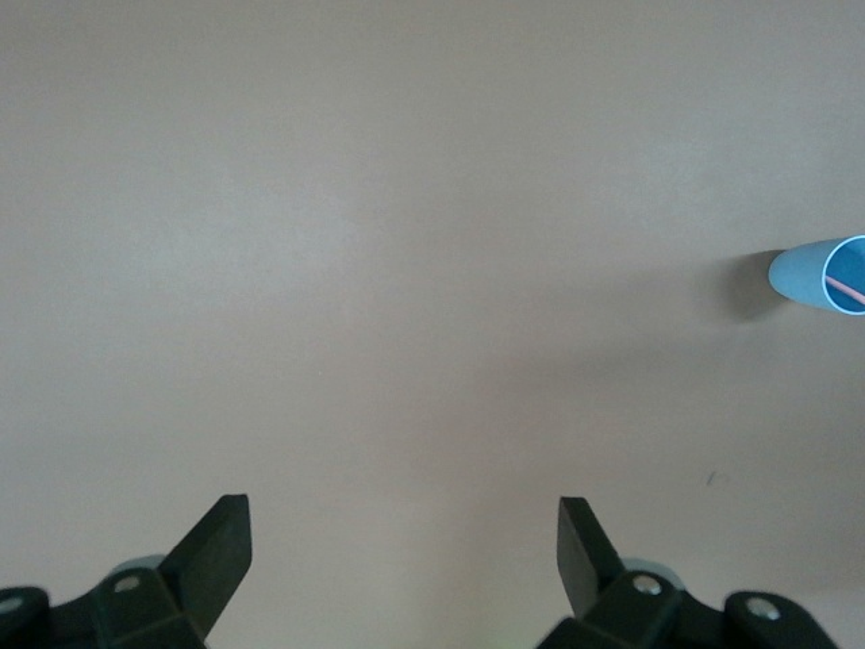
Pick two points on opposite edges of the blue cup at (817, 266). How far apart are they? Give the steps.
Physical span ≈ 6.8 cm
Edge pixels: (817, 242), (817, 307)
Span in the image = 307 - 242 = 65 px
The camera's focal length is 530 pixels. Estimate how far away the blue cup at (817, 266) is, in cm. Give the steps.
Depth = focal length × physical span / span in the image = 530 × 6.8 / 65 = 55.4 cm
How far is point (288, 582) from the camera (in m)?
0.670
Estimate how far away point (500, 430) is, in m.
0.641
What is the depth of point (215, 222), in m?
0.604
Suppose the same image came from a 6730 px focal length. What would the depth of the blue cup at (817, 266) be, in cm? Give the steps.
Depth = focal length × physical span / span in the image = 6730 × 6.8 / 65 = 704.1 cm
